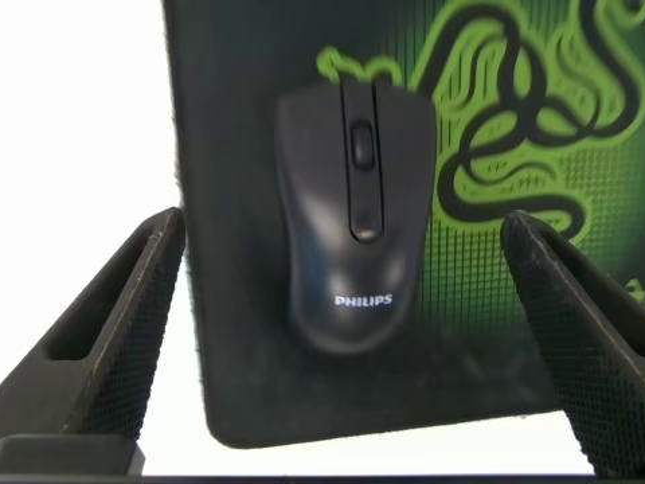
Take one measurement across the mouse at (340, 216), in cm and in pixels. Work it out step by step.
True span ≈ 5.2 cm
Opposite edges: (284, 216), (429, 216)
Span in the image = 429 - 284 = 145 px
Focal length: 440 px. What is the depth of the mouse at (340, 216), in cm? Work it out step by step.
Depth = focal length · true span / span in the image = 440 · 5.2 / 145 = 15.8 cm
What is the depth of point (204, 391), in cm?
19.2
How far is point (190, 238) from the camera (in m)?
0.176
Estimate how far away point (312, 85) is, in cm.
16.7
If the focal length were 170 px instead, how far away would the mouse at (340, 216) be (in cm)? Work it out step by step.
Depth = focal length · true span / span in the image = 170 · 5.2 / 145 = 6.1 cm
